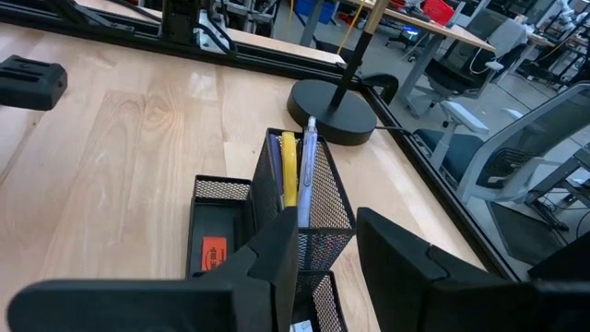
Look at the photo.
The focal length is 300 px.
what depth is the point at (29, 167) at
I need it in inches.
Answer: 10.2 inches
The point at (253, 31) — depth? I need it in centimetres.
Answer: 198.1 centimetres
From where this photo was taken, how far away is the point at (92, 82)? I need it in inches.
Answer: 14.5 inches
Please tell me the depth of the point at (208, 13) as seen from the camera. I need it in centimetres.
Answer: 49.3 centimetres
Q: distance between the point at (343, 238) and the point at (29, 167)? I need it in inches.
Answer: 11.0 inches
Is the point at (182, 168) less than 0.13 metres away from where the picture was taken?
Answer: no
